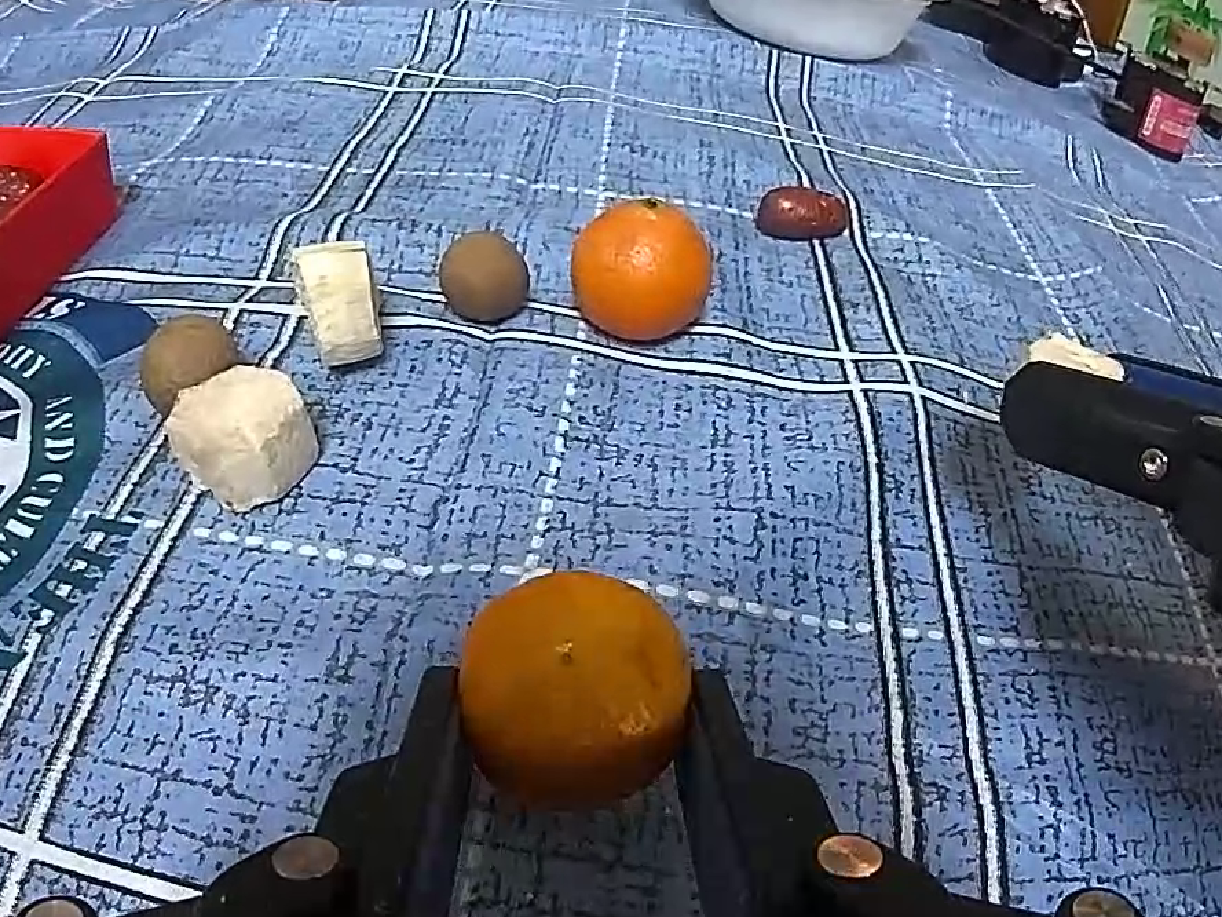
Prompt: In this photo, which way must the orange mandarin near (575, 686) travel vertically to reach the red date near (802, 211): up or down?
Response: up

Prompt: To bring the orange mandarin near (575, 686) to the red date near (802, 211), should the robot move it toward the left or the right side of the image?
Response: right

Prompt: Which is it for the orange mandarin near (575, 686) to reach the red date near (802, 211): farther from the camera, or closer to it?
Response: farther

Prompt: Does the orange mandarin near (575, 686) measure less than 7 cm in width? Answer yes or no.
Response: yes

